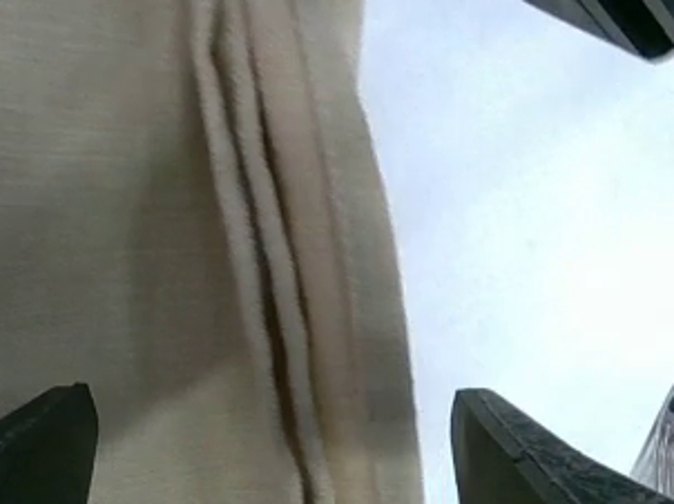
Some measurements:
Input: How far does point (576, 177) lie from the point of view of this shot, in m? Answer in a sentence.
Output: From where the picture was taken, point (576, 177) is about 0.239 m away.
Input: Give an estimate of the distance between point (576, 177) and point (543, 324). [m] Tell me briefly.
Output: Straight-line distance, point (576, 177) to point (543, 324): 0.041 m.
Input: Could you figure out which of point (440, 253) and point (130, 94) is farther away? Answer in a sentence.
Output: In terms of distance to the camera, between point (440, 253) and point (130, 94) the larger belongs to point (440, 253).
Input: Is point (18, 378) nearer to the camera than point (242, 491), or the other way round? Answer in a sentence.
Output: Between point (242, 491) and point (18, 378), the lens is nearest to point (18, 378).
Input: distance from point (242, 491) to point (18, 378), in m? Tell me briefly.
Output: The distance separating point (242, 491) and point (18, 378) is roughly 0.056 m.
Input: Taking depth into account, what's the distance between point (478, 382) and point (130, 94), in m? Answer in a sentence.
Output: Measured in 3D, the distance from point (478, 382) to point (130, 94) is 0.126 m.
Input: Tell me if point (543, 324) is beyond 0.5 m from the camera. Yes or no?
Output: No.
